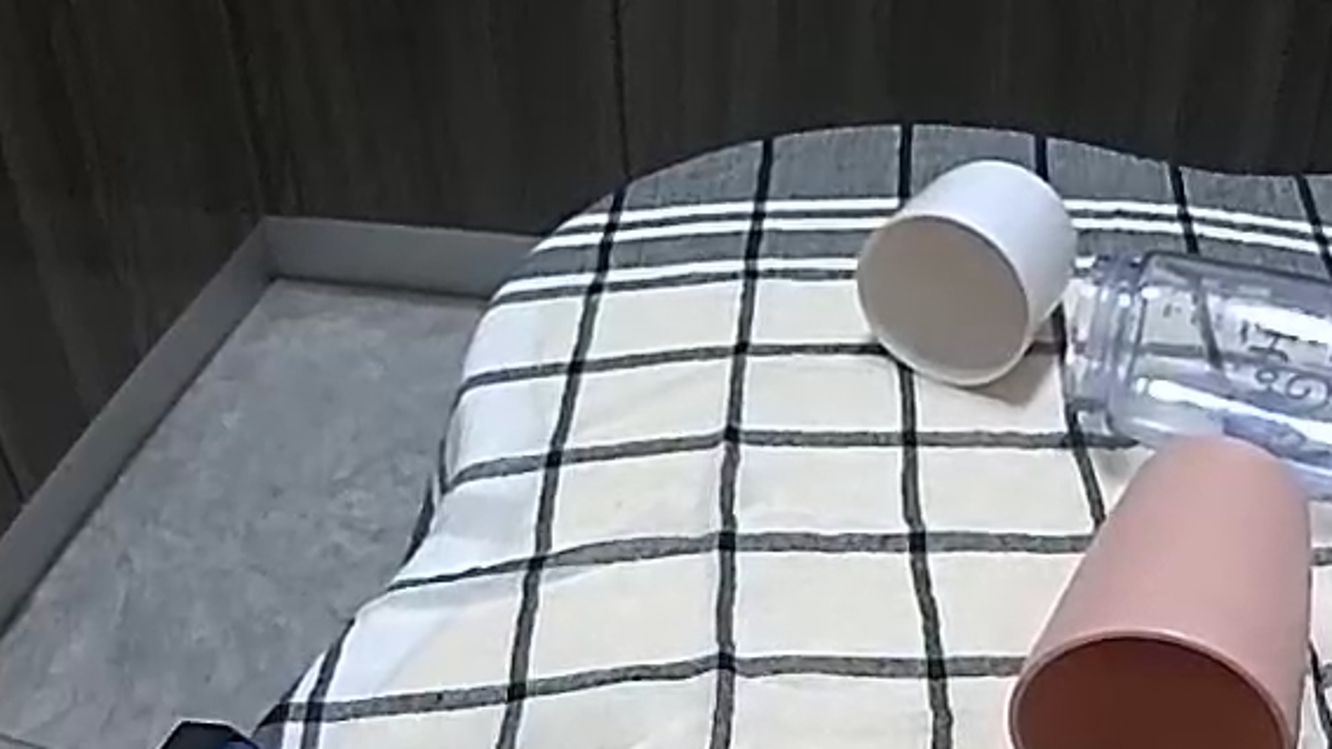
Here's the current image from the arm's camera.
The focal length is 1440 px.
right or left: where does the pink cup @ (1171, 677) have to go to get to the white cup @ (971, 271)? Return JSON. Answer: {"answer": "left"}
I need to know whether the white cup @ (971, 271) is narrow enough for fingers that open to 4 cm. Is it? Return JSON. Answer: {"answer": false}
Which way does the pink cup @ (1171, 677) have to go in the picture to reach the white cup @ (971, 271)? Up or down? Return JSON. Answer: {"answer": "up"}
